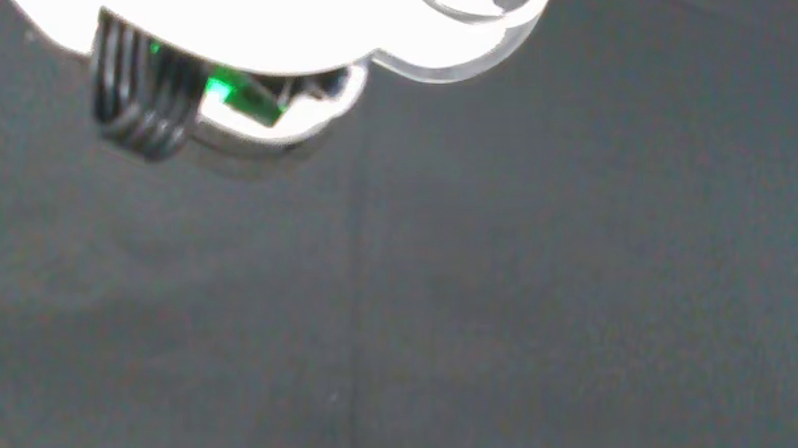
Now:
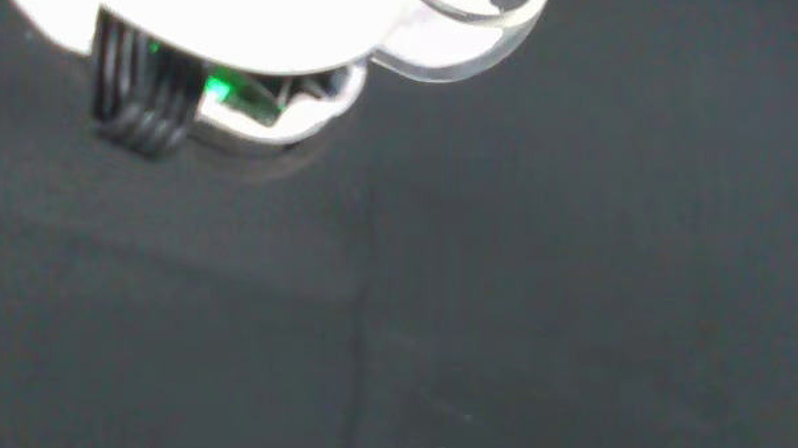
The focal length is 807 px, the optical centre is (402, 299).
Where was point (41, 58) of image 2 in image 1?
out of view
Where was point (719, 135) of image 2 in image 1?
[771, 274]
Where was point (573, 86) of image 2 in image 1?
[587, 247]
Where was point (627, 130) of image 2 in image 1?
[658, 284]
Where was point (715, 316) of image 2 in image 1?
out of view
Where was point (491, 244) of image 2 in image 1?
[507, 434]
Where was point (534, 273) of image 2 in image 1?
out of view
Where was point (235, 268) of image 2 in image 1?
out of view
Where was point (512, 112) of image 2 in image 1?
[518, 283]
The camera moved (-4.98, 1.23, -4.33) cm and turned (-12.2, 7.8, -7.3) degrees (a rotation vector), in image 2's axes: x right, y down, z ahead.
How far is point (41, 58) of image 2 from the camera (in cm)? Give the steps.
Same point in image 1: out of view, so can't triangulate
Depth ≈ 31.6 cm
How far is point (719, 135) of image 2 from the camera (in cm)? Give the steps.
Same point in image 1: (771, 274)
Lens distortion: small
Corrected for the turn = (771, 274) rotated by (12.2, -7.8, 7.3) degrees = (663, 144)
Disparity in x = 663 − 719 = -56 px
Pixels from centre = 663 − 402 = 261 px
Depth = (focal length × move right − pixels from centre × move ahead) / disparity = (807 × (-4.98) − 261 × (-4.33)) / (-56) = (-4018.86 − (-1130.13)) / (-56) = -2888.73 / (-56) = 51.6 cm
